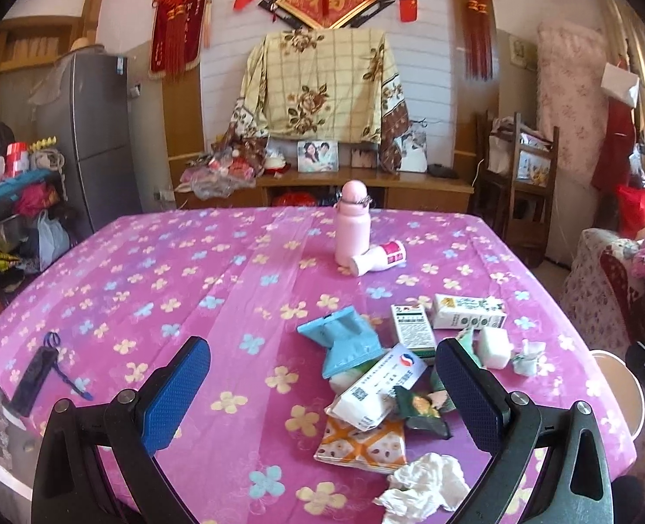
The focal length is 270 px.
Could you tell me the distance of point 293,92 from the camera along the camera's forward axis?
1.392m

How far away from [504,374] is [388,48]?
1689mm

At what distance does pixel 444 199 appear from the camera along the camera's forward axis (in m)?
1.451

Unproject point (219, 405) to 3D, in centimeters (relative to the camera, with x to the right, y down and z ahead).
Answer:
(-12.1, 16.8, 26.8)

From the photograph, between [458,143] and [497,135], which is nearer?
[497,135]

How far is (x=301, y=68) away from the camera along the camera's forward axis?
1304 millimetres

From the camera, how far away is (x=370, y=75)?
1298 millimetres

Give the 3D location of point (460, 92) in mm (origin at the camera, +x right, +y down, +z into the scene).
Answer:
(931, -1155, 1380)

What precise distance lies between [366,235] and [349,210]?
0.060 metres

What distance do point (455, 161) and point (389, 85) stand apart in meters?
0.707

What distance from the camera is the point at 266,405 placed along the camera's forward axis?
273 millimetres

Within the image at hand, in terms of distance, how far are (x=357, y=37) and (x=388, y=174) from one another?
90.7 centimetres

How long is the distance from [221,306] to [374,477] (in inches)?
13.88

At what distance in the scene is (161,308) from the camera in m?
0.424

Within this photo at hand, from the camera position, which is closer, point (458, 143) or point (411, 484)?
point (411, 484)

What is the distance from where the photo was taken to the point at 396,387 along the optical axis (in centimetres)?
22.7

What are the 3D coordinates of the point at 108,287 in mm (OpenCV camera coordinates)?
(-495, 57, 474)

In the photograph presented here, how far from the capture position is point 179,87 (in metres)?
1.435

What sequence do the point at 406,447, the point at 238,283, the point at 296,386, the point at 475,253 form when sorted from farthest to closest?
the point at 475,253 → the point at 238,283 → the point at 296,386 → the point at 406,447

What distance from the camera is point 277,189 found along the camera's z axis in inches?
61.63

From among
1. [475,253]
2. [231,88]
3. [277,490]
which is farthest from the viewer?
[231,88]

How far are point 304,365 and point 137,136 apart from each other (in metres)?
2.287

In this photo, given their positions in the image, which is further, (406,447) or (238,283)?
(238,283)
